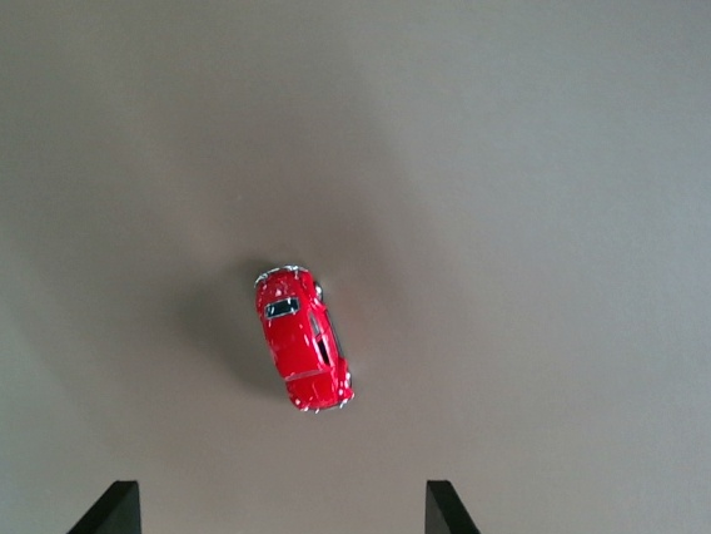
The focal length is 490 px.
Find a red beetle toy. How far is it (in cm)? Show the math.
Pixel: (304, 339)
Edges: (277, 267), (326, 409)
Apparent span = √((326 − 277)² + (409 − 267)²) = 150 px
True span ≈ 10.5 cm
Distance from the camera = focal length × true span ÷ apparent span = 490 × 10.5 ÷ 150 = 34.3 cm
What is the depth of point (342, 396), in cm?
33.9
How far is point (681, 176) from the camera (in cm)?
29.2
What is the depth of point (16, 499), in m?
0.468
